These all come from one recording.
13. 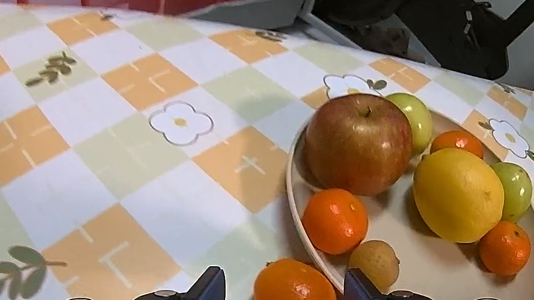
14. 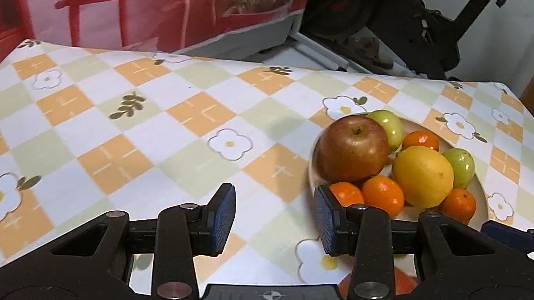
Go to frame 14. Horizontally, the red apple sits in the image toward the right.
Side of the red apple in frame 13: right.
